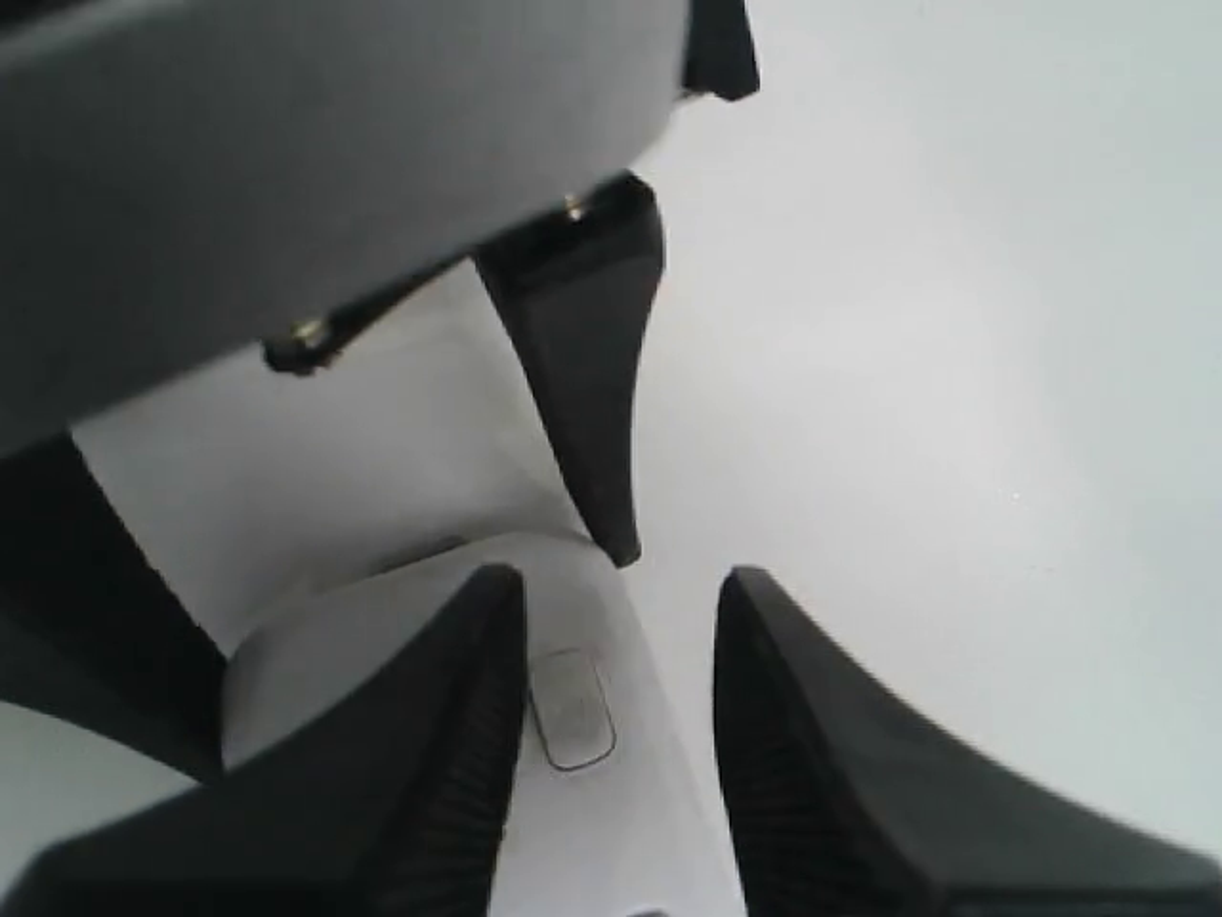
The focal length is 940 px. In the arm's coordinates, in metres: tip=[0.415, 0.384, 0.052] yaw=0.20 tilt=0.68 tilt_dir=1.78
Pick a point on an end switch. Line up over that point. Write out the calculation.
End switch: at (573, 707)
Where the gripper would land: (615, 692)
Offset right in the picture ≈ -0.007 m
Offset up in the picture ≈ -0.003 m
Picture right, in the arm's axes = (cos(yaw), sin(yaw)) = (cos(0.20), sin(0.20)) = (0.980, 0.199)
Picture up, in the arm's axes = (-sin(yaw), cos(yaw)) = (-0.199, 0.980)
Move = offset right × picture right + offset up × picture up = -0.007 × (0.980, 0.199) + (-0.003) × (-0.199, 0.980) = (-0.006, -0.004) m
Target = tip + move = (0.415, 0.384) + (-0.006, -0.004) = (0.409, 0.380) m
Distance to move = √((-0.006)² + (-0.004)²) = 0.007 m
Lined up already (within 0.02 m)? 0.007 < 0.02, so yes
